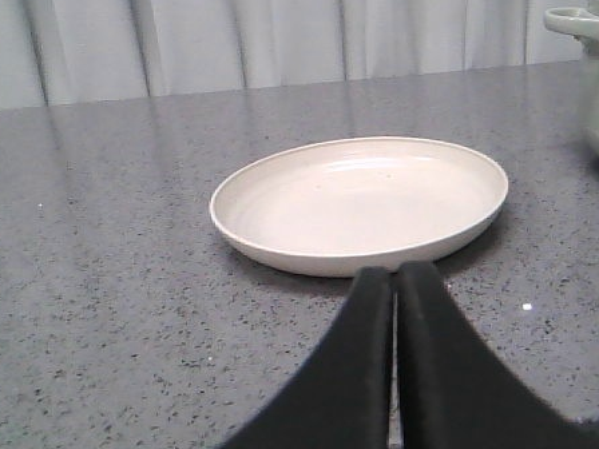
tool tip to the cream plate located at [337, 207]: 34.1 centimetres
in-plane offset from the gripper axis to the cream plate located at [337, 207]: left by 3.2 centimetres; down by 13.8 centimetres
